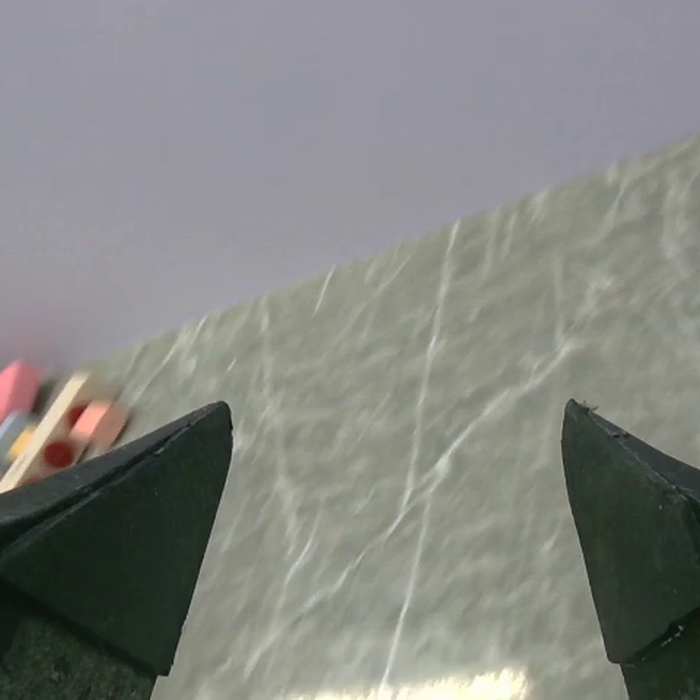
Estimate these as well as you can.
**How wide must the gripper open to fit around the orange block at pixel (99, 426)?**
approx. 1.8 inches

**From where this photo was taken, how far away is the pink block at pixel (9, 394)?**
approx. 27.8 inches

